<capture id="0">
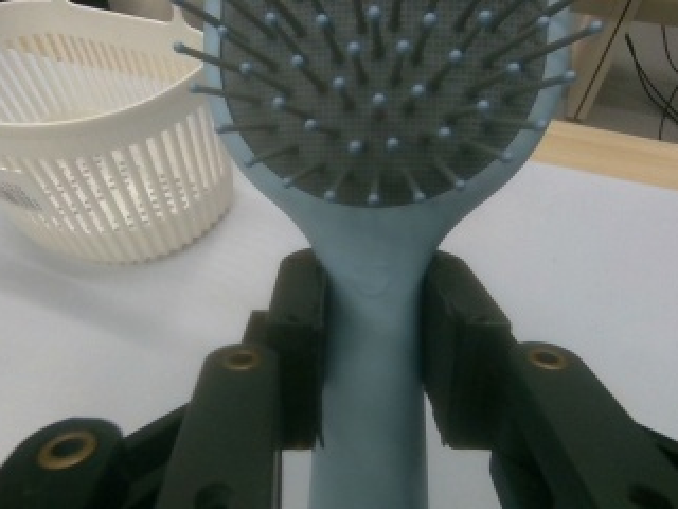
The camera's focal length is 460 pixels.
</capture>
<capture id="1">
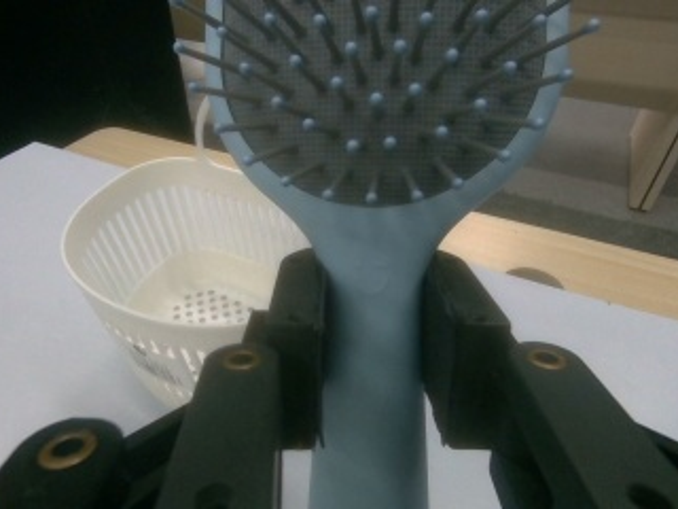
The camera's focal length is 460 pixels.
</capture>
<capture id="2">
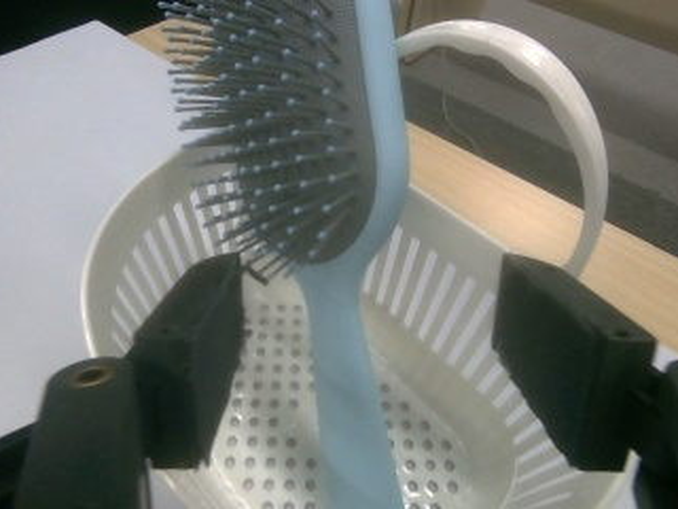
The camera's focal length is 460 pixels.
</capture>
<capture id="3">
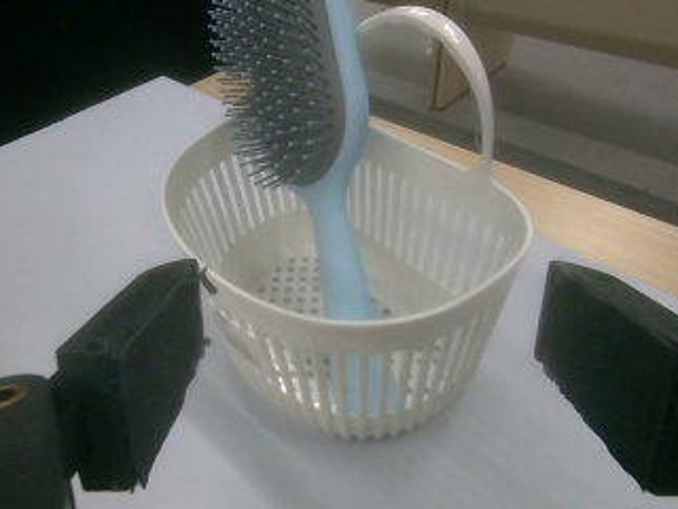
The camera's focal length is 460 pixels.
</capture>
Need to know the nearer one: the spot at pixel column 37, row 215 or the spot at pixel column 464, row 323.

The spot at pixel column 464, row 323.

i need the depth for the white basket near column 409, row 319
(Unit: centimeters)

Roughly 14.5cm.

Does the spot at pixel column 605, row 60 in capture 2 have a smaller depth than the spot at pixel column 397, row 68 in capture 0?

No.

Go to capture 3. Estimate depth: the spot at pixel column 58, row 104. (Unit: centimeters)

Roughly 88.6cm.

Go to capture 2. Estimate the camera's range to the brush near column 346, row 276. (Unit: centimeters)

Roughly 9.7cm.

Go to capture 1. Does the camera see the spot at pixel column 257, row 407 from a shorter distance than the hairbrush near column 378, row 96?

Yes.

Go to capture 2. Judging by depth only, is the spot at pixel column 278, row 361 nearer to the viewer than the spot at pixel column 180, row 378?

No.

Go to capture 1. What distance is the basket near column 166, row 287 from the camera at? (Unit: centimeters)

Roughly 32.0cm.

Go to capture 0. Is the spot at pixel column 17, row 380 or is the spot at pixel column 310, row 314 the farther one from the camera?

The spot at pixel column 17, row 380.

